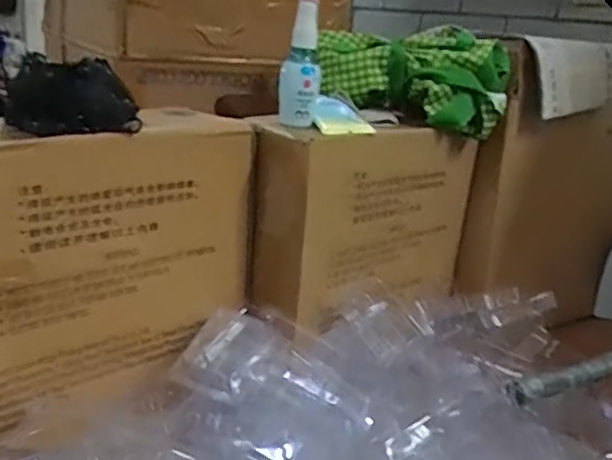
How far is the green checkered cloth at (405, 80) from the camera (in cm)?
72.2
